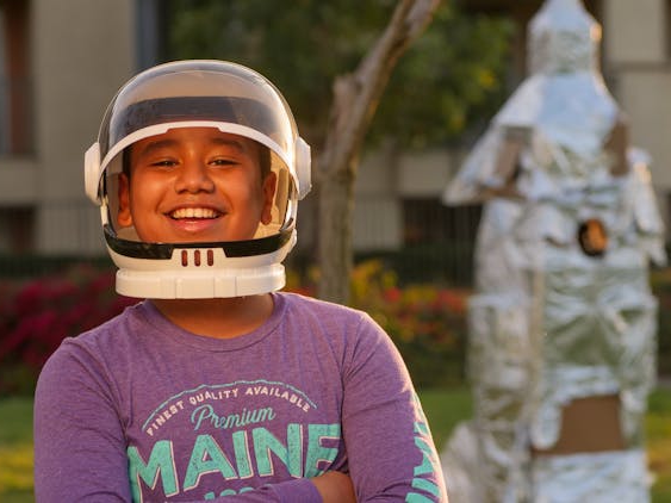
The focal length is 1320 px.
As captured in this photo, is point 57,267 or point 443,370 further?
point 57,267

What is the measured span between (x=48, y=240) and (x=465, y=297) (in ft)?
19.0

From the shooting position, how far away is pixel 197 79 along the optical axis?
1.96 m

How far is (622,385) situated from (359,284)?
442cm

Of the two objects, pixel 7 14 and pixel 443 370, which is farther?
pixel 7 14

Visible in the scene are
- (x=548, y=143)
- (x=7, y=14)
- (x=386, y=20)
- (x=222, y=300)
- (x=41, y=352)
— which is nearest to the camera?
(x=222, y=300)

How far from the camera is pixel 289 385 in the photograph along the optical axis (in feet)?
6.11

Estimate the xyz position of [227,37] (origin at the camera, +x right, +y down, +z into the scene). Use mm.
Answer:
(-1045, -2063, 12755)

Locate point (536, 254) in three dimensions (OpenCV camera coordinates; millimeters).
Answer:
(760, 11, 4960)

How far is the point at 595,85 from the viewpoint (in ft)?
16.6

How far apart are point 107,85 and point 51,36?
2.71 feet

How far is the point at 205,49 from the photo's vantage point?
13.1 m

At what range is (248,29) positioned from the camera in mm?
12537

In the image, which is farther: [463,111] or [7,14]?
[7,14]

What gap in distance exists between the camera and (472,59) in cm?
1259

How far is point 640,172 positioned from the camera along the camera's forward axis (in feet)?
16.5

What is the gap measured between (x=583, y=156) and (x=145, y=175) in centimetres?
320

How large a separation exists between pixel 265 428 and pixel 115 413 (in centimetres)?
21

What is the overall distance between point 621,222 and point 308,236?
365 inches

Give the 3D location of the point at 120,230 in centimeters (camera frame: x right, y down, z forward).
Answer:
(-32, -3, 199)

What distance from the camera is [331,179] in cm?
424

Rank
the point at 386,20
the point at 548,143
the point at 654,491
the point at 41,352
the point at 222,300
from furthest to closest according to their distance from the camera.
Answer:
1. the point at 386,20
2. the point at 41,352
3. the point at 654,491
4. the point at 548,143
5. the point at 222,300

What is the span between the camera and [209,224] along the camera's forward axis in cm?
191
